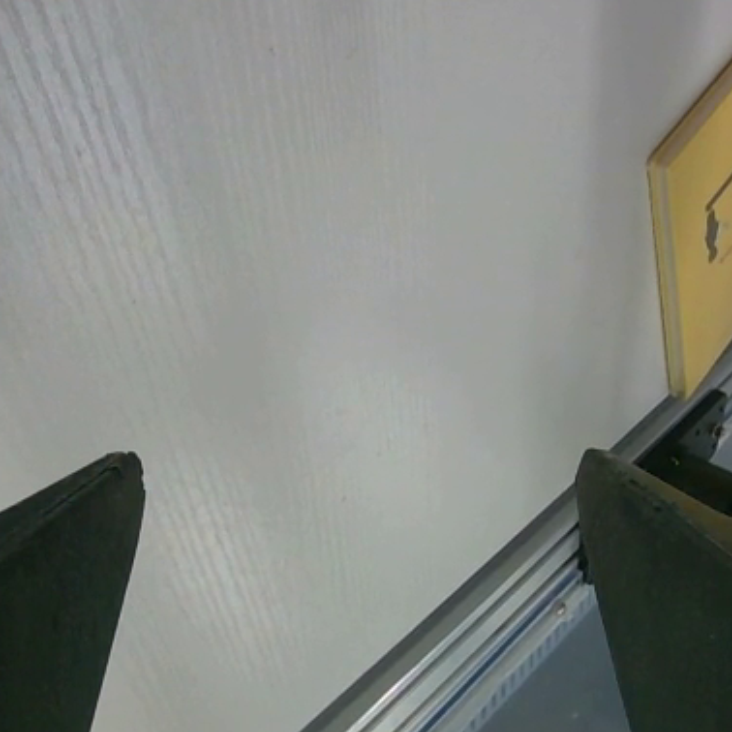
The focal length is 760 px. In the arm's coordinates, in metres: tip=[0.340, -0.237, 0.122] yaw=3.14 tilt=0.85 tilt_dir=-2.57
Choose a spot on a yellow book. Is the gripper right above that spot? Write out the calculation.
Yellow book: at (719, 171)
Where the gripper would land: (108, 327)
Offset right in the picture ≈ 0.379 m
Offset up in the picture ≈ -0.005 m (measured parallel to the ground, though from here the point appears above the landing spot)
Picture right, in the arm's axes = (cos(yaw), sin(yaw)) = (cos(3.14), sin(3.14)) = (-1.000, 0.002)
Picture up, in the arm's axes = (-sin(yaw), cos(yaw)) = (-0.002, -1.000)
Move = offset right × picture right + offset up × picture up = 0.379 × (-1.000, 0.002) + (-0.005) × (-0.002, -1.000) = (-0.379, 0.006) m
Target = tip + move = (0.340, -0.237) + (-0.379, 0.006) = (-0.039, -0.231) m
Length of the move = √((-0.379)² + 0.006²) = 0.379 m
Lined up (within 0.02 m)? 0.379 ≥ 0.02, so no
